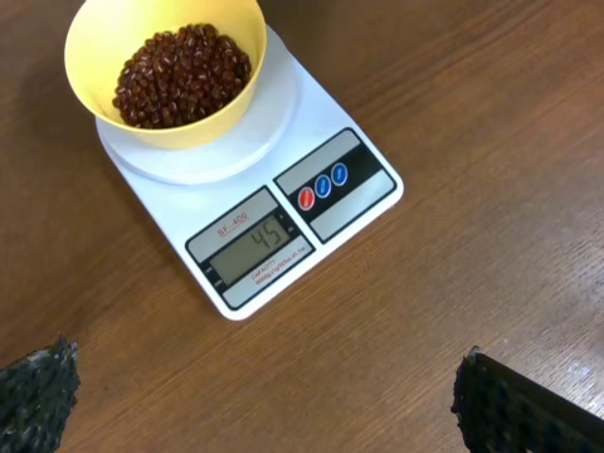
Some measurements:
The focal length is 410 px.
**Question:** So how far is the scale near 246,200 from the bowl near 167,72? (in centimeters) Just the number.
**Answer:** 10.1

**Question:** From the camera, how far is the bowl near 167,72? (in centimeters) Just the number.
**Answer:** 26.7

**Question:** What's the z-distance of the scale near 246,200 from the camera? (in centimeters) Just the number.
**Answer:** 27.4

**Question:** Find out if point 83,312 is farther than 10 centimeters from the camera
**Answer:** Yes

**Question:** Please verify whether the lens is less than 65 centimeters from point 295,259.
**Answer:** Yes

**Question:** Length of the straight line joining point 295,259 and point 126,269? (in centimeters) Just the number.
**Answer:** 11.9

